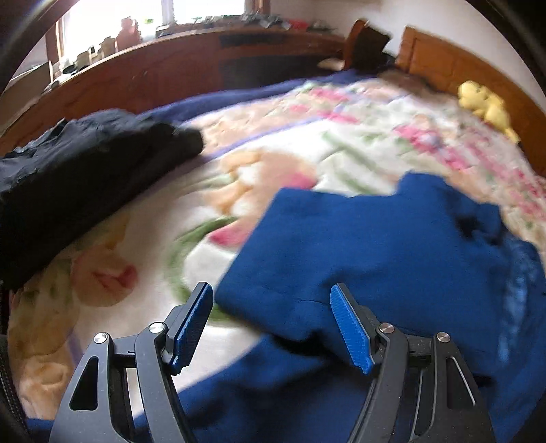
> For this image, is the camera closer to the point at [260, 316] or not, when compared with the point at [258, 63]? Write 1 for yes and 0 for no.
1
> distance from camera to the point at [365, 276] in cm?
around 13.4 centimetres
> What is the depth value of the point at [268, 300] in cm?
around 13.5 centimetres
